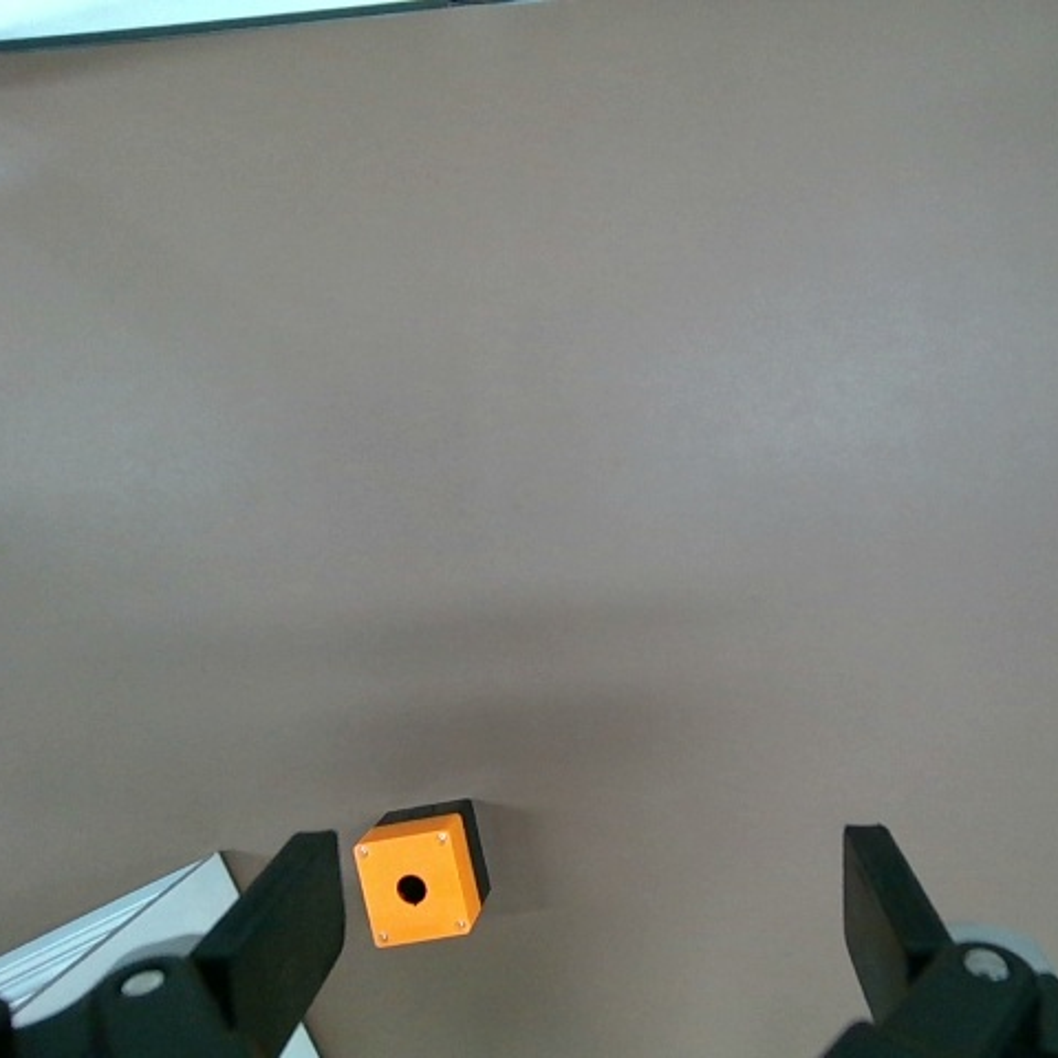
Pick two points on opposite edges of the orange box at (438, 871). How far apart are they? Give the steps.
Real size ~ 8.7 cm
Opposite edges: (363, 886), (484, 862)
Size in pixels = sqrt((484 - 363)**2 + (886 - 862)**2) = 123 px
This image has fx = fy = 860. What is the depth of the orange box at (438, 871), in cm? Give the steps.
Distance from the camera = focal length * real size / size in pixels = 860 * 8.7 / 123 = 60.8 cm
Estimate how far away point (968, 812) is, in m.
0.636
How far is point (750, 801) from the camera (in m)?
0.647
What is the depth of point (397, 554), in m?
0.652
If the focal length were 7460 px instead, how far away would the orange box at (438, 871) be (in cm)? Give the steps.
Distance from the camera = focal length * real size / size in pixels = 7460 * 8.7 / 123 = 527.7 cm
